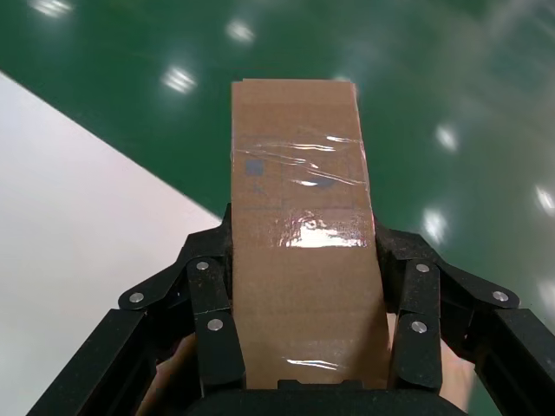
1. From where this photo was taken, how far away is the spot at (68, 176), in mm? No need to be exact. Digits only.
643
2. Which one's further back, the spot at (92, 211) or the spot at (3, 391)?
spot at (92, 211)
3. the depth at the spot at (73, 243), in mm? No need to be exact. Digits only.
590
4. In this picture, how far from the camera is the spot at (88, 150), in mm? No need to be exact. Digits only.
669
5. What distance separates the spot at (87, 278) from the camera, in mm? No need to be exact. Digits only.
567
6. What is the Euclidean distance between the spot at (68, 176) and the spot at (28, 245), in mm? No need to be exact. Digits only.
132
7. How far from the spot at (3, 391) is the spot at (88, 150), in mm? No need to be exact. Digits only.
389
